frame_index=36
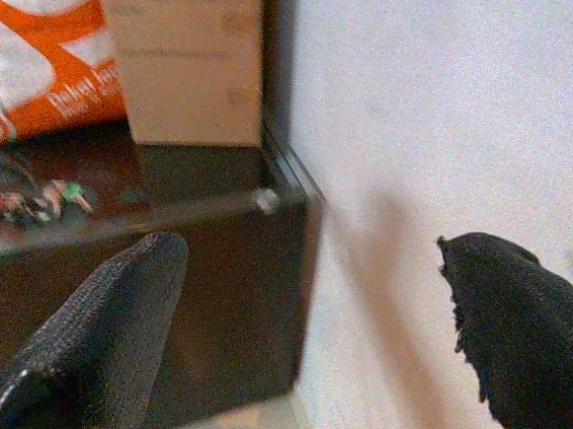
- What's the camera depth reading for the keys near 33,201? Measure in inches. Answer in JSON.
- {"estimate_in": 17.8}
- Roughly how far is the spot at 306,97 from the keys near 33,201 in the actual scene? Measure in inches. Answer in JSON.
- {"estimate_in": 13.5}
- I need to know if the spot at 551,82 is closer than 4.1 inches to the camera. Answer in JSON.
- {"estimate": false}
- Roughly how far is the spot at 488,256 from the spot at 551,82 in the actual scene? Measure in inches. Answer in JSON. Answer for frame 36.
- {"estimate_in": 6.1}
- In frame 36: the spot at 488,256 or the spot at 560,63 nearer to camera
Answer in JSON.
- {"estimate": "spot at 488,256"}
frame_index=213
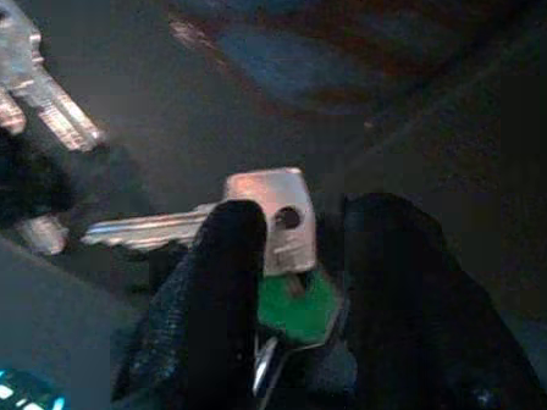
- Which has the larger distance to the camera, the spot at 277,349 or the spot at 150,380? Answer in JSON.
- {"estimate": "spot at 277,349"}
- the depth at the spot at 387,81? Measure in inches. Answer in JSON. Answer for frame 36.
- {"estimate_in": 12.8}
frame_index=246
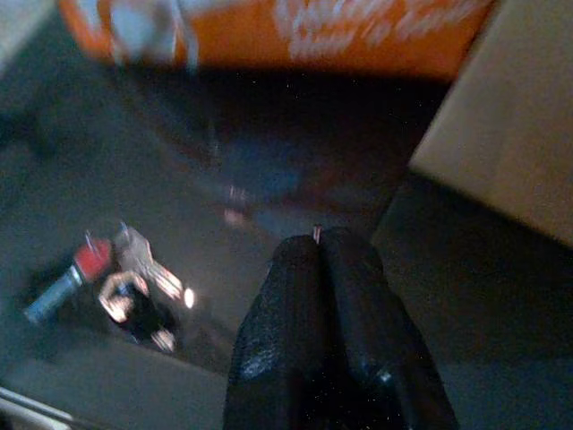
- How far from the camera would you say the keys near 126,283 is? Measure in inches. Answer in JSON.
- {"estimate_in": 7.5}
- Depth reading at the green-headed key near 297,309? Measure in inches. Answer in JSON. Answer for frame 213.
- {"estimate_in": 4.5}
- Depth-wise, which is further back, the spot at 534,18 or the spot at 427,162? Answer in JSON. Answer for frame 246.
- {"estimate": "spot at 427,162"}
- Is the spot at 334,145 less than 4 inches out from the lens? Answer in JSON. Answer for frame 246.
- {"estimate": false}
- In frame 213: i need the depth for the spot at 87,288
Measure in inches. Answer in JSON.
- {"estimate_in": 4.7}
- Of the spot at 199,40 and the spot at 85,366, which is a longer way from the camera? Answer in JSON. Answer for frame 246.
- {"estimate": "spot at 199,40"}
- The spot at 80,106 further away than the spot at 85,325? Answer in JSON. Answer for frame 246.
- {"estimate": true}
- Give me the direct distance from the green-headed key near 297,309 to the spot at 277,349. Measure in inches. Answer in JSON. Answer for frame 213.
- {"estimate_in": 0.4}
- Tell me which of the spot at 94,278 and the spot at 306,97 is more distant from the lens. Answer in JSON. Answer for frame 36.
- {"estimate": "spot at 306,97"}
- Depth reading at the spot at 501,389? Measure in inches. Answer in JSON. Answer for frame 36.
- {"estimate_in": 3.1}
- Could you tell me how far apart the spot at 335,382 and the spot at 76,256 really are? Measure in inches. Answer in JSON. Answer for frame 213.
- {"estimate_in": 2.6}
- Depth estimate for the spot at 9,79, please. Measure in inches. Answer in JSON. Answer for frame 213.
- {"estimate_in": 4.6}
